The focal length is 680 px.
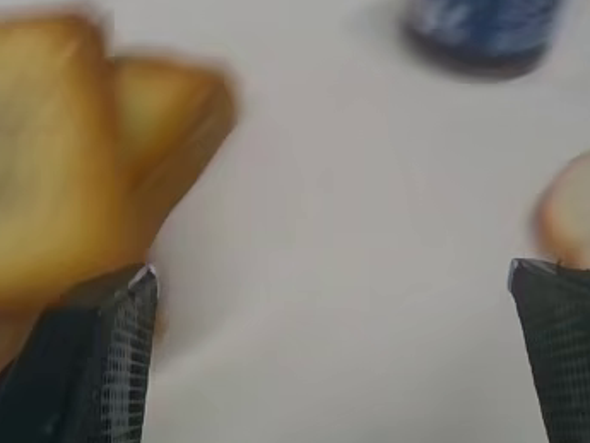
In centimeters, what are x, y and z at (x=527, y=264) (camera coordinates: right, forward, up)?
(3.6, 10.4, -0.7)

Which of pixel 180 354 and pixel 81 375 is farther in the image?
pixel 180 354

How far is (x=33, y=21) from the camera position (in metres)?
0.186

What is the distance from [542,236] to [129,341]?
5.22 inches

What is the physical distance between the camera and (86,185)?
0.467 ft

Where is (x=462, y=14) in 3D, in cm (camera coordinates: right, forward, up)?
(5.6, 22.9, 7.0)

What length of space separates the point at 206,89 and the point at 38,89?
5.1 centimetres

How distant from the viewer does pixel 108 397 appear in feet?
0.251

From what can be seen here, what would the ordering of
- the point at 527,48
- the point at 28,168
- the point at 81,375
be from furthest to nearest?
the point at 527,48
the point at 28,168
the point at 81,375

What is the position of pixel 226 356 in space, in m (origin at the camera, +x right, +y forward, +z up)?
(-0.016, 0.157, -0.032)

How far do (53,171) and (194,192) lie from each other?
0.057 metres

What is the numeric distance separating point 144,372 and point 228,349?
5.9cm

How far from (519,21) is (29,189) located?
169 mm

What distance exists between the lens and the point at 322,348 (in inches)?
6.24

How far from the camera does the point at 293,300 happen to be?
17.0 centimetres

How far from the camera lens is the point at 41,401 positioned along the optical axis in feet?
0.215

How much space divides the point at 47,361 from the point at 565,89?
22.7cm

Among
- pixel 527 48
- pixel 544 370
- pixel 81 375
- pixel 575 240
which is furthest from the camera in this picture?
pixel 527 48

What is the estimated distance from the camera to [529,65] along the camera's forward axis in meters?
0.258

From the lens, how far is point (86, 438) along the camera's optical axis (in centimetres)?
6.8

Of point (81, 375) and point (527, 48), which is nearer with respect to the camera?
point (81, 375)

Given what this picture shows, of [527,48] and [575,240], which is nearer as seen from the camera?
[575,240]

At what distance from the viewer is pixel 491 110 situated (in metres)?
0.237
